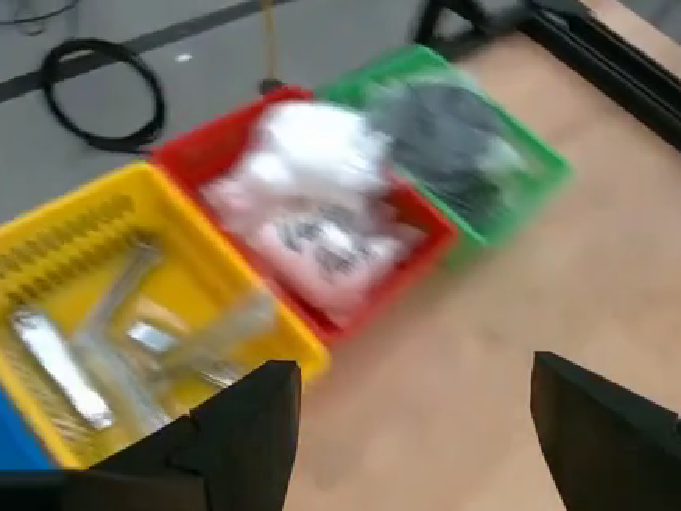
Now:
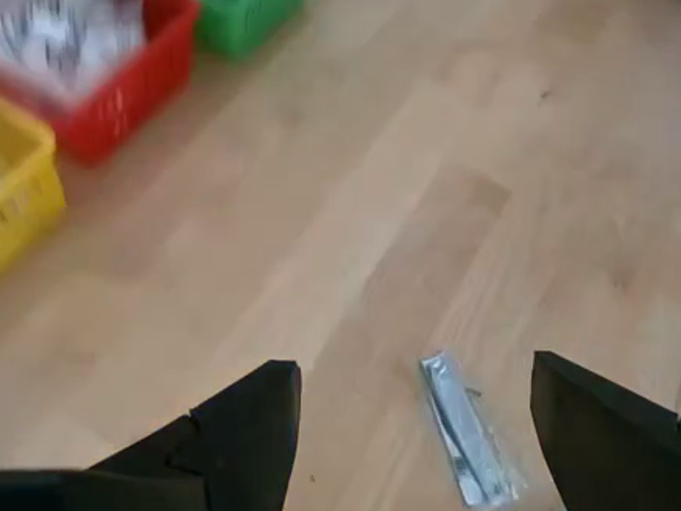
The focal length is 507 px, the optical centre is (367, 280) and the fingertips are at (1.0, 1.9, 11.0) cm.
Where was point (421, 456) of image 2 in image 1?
out of view
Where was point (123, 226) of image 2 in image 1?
[337, 426]
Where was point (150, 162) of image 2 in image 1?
[366, 361]
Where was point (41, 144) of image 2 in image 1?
[315, 359]
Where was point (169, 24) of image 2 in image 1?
[430, 250]
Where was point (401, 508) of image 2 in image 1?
out of view
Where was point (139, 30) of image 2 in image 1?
[402, 251]
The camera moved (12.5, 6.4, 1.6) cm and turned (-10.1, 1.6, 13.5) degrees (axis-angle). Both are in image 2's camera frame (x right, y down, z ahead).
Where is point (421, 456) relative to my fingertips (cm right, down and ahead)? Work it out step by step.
Match in image 1: out of view, so can't triangulate
Estimated depth ~ 26.2 cm
Right of the camera = (x - centre x) * depth / focal length = (421 - 367) * 26.2 / 507 = 2.8 cm
Down from the camera = (y - centre y) * depth / focal length = (456 - 280) * 26.2 / 507 = 9.1 cm
Offset = (right, down, depth) - fingertips = (2.8, 9.1, 26.2) - (1.0, 1.9, 11.0) = (1.8, 7.2, 15.2) cm
Would closing now pinch that exact spot? no
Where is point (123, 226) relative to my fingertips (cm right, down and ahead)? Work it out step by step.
Match in image 1: (337, 426)
Lens distortion: small
With the camera's turn undone = (337, 426) rotated by (10.1, -1.6, -13.5) degrees = (348, 338)
Disparity in x = 348 - 123 = 225 px
Pixels from centre = 348 - 367 = -19 px
Depth = (focal length * move right - pixels from centre * move ahead) / disparity = (507 * 12.5 - (-19) * 1.6) / 225 = (6337.5 - (-30.4)) / 225 = 6367.9 / 225 = 28.3 cm
Right of the camera = (x - centre x) * depth / focal length = (123 - 367) * 28.3 / 507 = -13.6 cm
Down from the camera = (y - centre y) * depth / focal length = (226 - 280) * 28.3 / 507 = -3.0 cm
Offset = (right, down, depth) - fingertips = (-13.6, -3.0, 28.3) - (1.0, 1.9, 11.0) = (-14.6, -4.9, 17.3) cm
Would closing now pinch that exact spot? no
